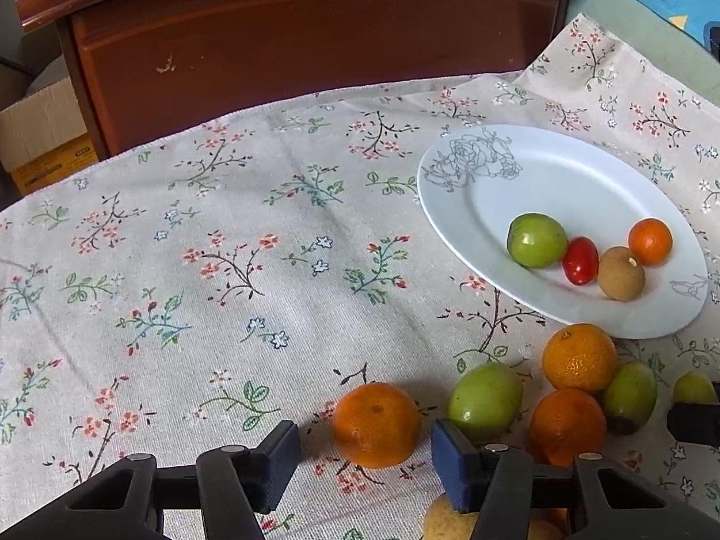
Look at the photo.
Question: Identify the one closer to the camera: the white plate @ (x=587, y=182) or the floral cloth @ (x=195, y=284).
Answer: the floral cloth

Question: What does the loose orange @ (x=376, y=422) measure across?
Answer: 1.3 in

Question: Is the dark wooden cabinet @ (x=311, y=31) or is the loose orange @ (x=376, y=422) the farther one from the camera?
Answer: the dark wooden cabinet

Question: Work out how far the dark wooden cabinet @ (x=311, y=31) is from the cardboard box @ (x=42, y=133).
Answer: 11.7 in

